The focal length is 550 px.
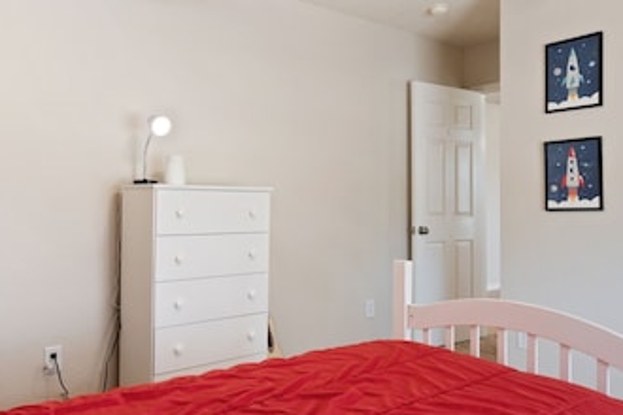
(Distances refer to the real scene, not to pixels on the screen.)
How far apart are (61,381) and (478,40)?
3771mm

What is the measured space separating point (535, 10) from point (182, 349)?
104 inches

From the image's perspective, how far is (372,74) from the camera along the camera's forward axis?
3955mm

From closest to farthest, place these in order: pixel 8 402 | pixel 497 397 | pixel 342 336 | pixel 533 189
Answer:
pixel 497 397 < pixel 8 402 < pixel 533 189 < pixel 342 336

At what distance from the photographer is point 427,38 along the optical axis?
4295 millimetres

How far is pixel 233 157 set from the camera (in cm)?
327

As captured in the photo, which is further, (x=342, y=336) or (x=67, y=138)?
(x=342, y=336)

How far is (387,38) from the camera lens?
4036 millimetres

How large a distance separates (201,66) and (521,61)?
73.1 inches

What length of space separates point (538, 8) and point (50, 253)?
9.56ft

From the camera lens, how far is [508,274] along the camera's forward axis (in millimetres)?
3213

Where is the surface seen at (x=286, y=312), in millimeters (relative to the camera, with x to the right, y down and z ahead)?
(-161, 666, 3453)

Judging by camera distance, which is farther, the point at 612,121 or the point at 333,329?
the point at 333,329

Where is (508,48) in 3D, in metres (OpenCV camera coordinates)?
(1.17, -0.94, 3.26)

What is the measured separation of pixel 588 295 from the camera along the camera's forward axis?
9.45 ft

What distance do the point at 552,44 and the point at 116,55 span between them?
236cm

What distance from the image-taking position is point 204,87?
3.16 m

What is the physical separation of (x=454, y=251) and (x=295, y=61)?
1.92 metres

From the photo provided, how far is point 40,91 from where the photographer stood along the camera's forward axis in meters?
2.62

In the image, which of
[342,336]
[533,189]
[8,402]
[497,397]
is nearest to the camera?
[497,397]

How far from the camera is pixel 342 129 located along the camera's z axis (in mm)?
3784

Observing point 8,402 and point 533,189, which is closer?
point 8,402

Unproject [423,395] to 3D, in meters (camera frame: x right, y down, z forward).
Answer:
(0.28, 0.46, 1.33)
